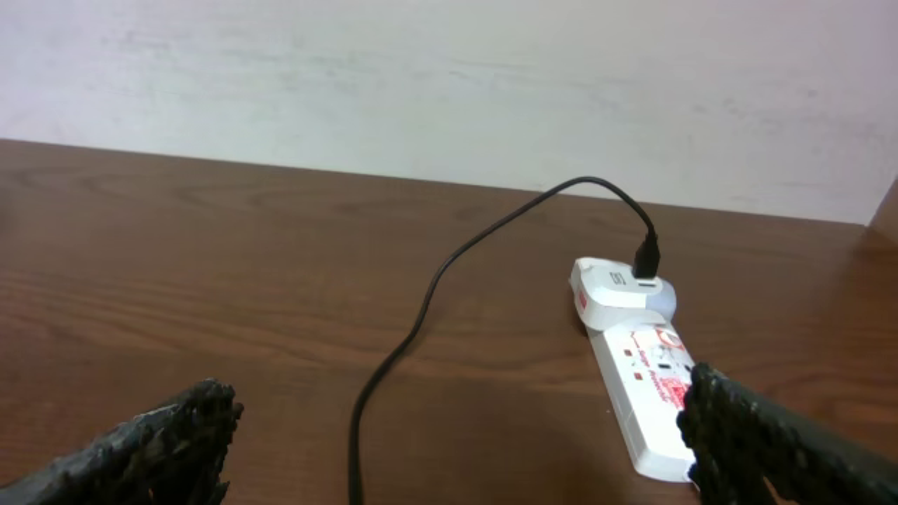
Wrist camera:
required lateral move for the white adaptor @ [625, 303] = right
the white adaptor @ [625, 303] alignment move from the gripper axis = right: 0.129 metres, down: 0.101 metres
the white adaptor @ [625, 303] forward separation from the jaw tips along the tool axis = 0.213 metres
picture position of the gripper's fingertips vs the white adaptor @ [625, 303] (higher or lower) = lower
